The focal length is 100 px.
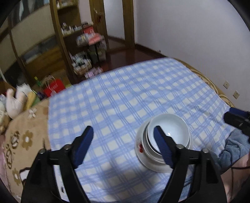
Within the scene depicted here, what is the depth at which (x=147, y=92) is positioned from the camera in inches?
16.03

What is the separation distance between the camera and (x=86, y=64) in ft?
3.86

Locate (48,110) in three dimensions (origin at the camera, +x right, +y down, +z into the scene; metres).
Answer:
(-0.387, 0.043, 0.383)

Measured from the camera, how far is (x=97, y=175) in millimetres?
216

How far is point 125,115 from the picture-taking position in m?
0.35

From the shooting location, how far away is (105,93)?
42.8 centimetres

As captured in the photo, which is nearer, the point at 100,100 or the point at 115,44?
the point at 100,100

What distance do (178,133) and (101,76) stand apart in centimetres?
44.7

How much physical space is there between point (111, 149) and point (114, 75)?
0.37 meters

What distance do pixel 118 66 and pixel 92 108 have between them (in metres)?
1.26

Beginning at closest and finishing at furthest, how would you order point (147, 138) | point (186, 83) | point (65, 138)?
point (147, 138) → point (65, 138) → point (186, 83)

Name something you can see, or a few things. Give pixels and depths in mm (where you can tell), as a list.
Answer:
- blue checked cloth (117, 93): 417 mm
- red bag (53, 87): 797 mm
- loaded rack (90, 46): 1331 mm
- bed stand wooden shelves (70, 18)
- white bowl (171, 126): 235 mm
- brown flowered bedspread (20, 140)

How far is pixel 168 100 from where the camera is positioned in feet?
1.21

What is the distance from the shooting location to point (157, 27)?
125.1cm

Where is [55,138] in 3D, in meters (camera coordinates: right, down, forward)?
(-0.266, 0.145, 0.287)

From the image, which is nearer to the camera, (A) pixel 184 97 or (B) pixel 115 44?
(A) pixel 184 97

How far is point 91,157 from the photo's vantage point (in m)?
0.26

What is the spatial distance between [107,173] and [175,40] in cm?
172.4
